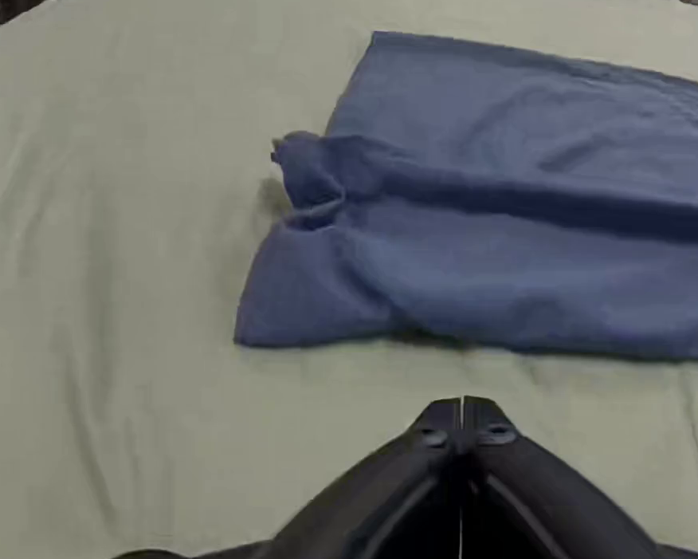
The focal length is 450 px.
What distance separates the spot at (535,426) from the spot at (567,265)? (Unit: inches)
3.5 inches
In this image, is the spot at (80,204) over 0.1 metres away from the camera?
Yep
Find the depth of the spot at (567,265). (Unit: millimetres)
212 millimetres
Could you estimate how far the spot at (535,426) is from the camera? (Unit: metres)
0.165 metres
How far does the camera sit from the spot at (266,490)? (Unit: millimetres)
158 millimetres
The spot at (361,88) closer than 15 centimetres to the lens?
Nope
